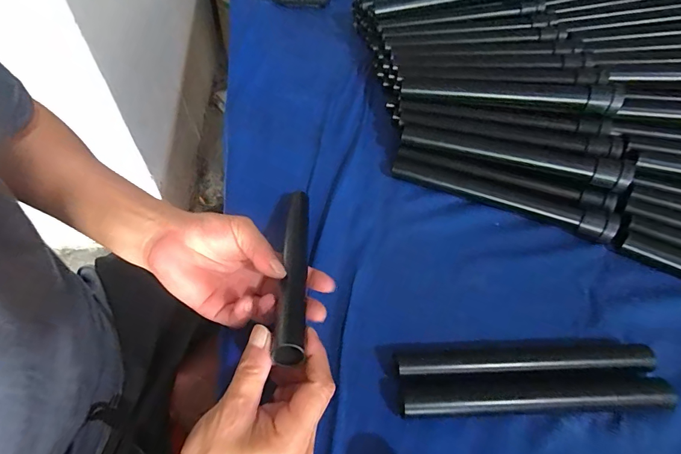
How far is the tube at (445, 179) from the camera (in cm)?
45.4
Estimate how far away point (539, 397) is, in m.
0.315
